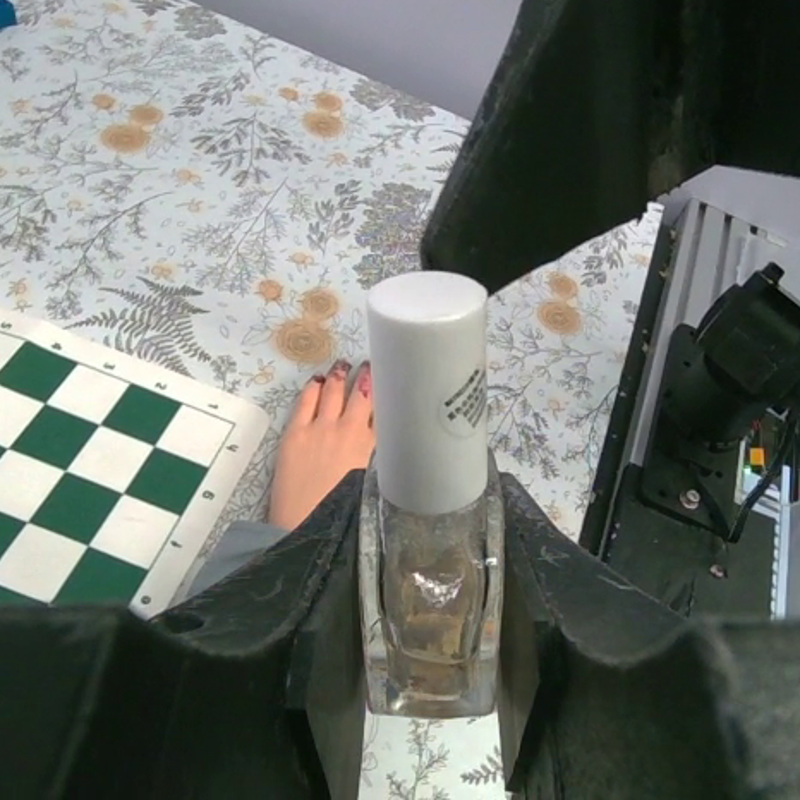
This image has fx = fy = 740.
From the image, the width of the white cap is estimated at 15 mm.
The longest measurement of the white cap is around 33 mm.
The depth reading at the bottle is 104 mm.
